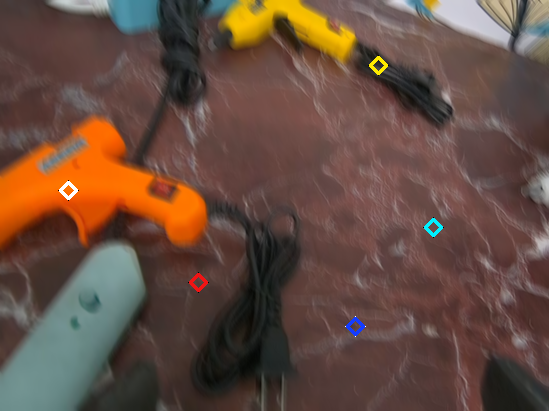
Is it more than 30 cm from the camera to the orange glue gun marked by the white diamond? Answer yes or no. No
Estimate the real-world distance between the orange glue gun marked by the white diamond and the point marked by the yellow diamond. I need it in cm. 28.5 cm
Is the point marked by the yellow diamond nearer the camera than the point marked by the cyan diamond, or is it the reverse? The point marked by the cyan diamond
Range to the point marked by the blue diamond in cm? 22.6 cm
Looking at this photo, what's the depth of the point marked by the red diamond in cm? 22.5 cm
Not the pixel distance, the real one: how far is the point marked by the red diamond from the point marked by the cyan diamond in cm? 18.6 cm
